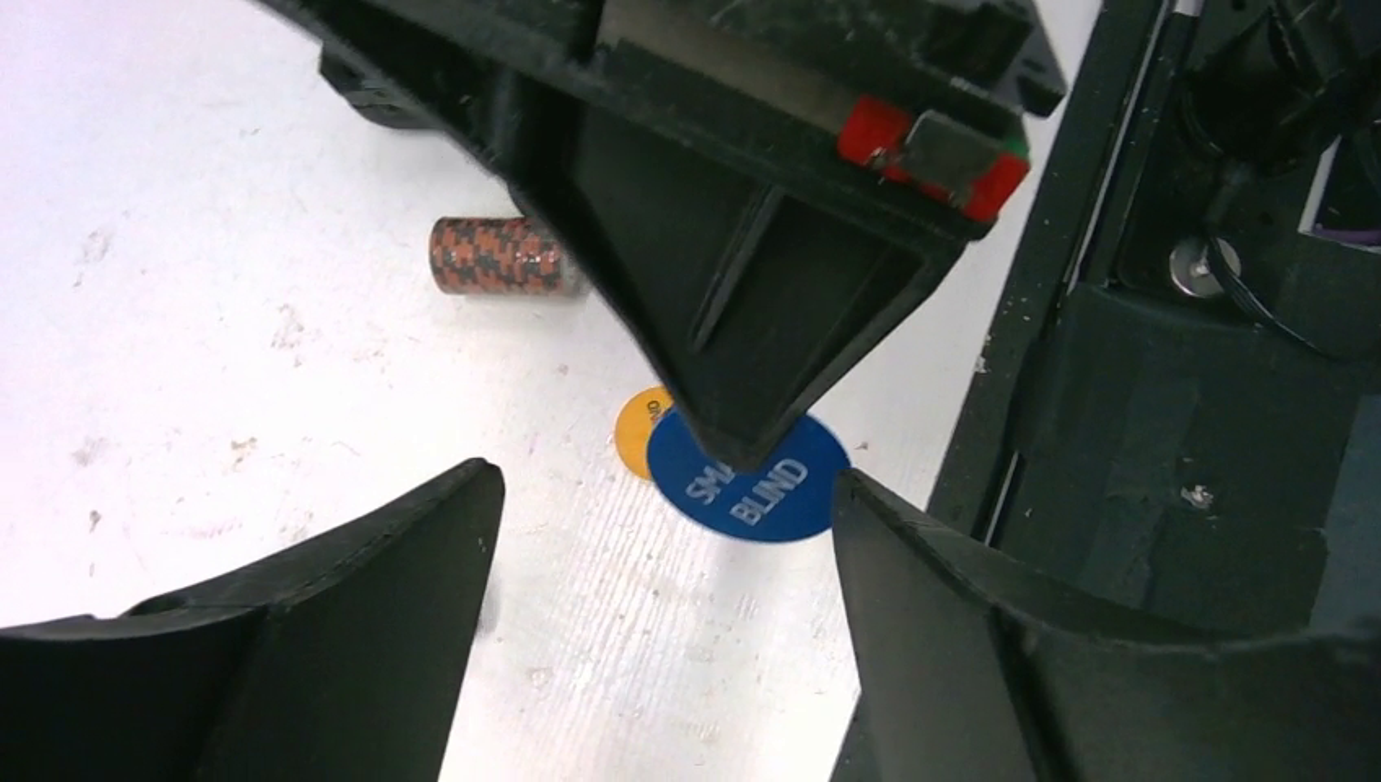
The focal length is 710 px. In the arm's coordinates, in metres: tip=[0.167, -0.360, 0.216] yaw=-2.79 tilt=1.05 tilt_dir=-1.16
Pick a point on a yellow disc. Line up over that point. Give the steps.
Yellow disc: pixel (631, 443)
Spot straight below the gripper: (727, 499)
Error right in the image ≈ -0.048 m
Error up in the image ≈ 0.028 m
Image right, in the arm's axes = (cos(yaw), sin(yaw)) = (cos(-2.79), sin(-2.79)) = (-0.939, -0.344)
Image up, in the arm's axes = (-sin(yaw), cos(yaw)) = (0.344, -0.939)
Move = error right * image right + error up * image up = -0.048 * (-0.939, -0.344) + 0.028 * (0.344, -0.939) = (0.055, -0.010) m
Target = tip + move = (0.167, -0.360) + (0.055, -0.010) = (0.222, -0.370) m
Distance to move = sqrt(0.055^2 + (-0.010)^2) = 0.056 m
Lined up to begin with (within 0.02 m)? 0.056 >= 0.02, so no
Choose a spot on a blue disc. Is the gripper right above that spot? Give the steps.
Blue disc: pixel (764, 505)
Spot straight below the gripper: (727, 499)
Error right in the image ≈ 0.021 m
Error up in the image ≈ -0.004 m
Image right, in the arm's axes = (cos(yaw), sin(yaw)) = (cos(-2.79), sin(-2.79)) = (-0.939, -0.344)
Image up, in the arm's axes = (-sin(yaw), cos(yaw)) = (0.344, -0.939)
Move = error right * image right + error up * image up = 0.021 * (-0.939, -0.344) + (-0.004) * (0.344, -0.939) = (-0.021, -0.003) m
Target = tip + move = (0.167, -0.360) + (-0.021, -0.003) = (0.146, -0.363) m
Distance to move = sqrt((-0.021)^2 + (-0.003)^2) = 0.021 m
Lined up (within 0.02 m)? 0.021 >= 0.02, so no
